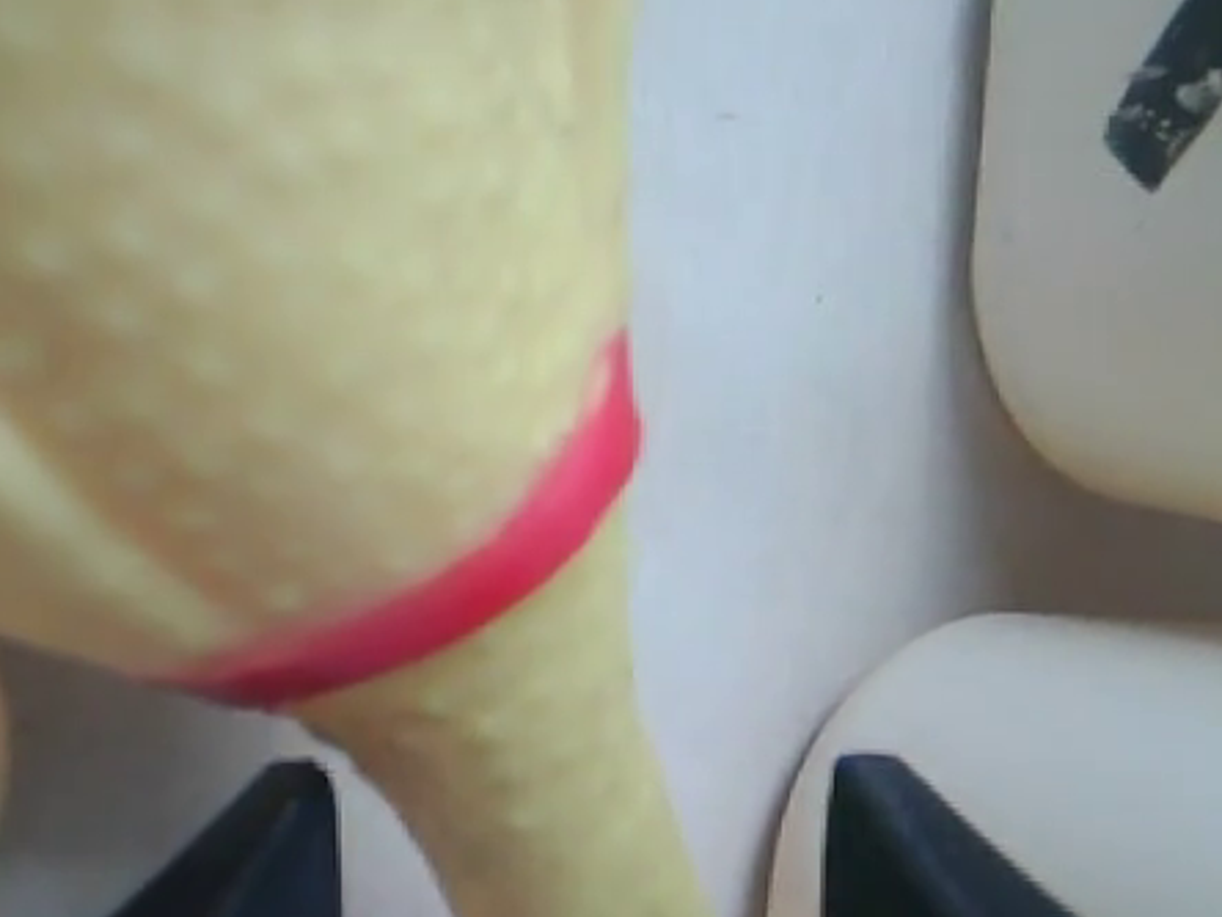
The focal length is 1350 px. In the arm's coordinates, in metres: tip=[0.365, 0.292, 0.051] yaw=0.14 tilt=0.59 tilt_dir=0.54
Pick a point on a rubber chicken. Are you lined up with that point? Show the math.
Rubber chicken: at (169, 232)
Where the gripper would land: (563, 846)
Offset right in the picture ≈ -0.041 m
Offset up in the picture ≈ 0.051 m
Picture right, in the arm's axes = (cos(yaw), sin(yaw)) = (cos(0.14), sin(0.14)) = (0.990, 0.140)
Picture up, in the arm's axes = (-sin(yaw), cos(yaw)) = (-0.140, 0.990)
Move = offset right × picture right + offset up × picture up = -0.041 × (0.990, 0.140) + 0.051 × (-0.140, 0.990) = (-0.048, 0.045) m
New position = tip + move = (0.365, 0.292) + (-0.048, 0.045) = (0.317, 0.337) m
Length of the move = √((-0.048)² + 0.045²) = 0.066 m
Lined up (within 0.02 m)? 0.066 ≥ 0.02, so no
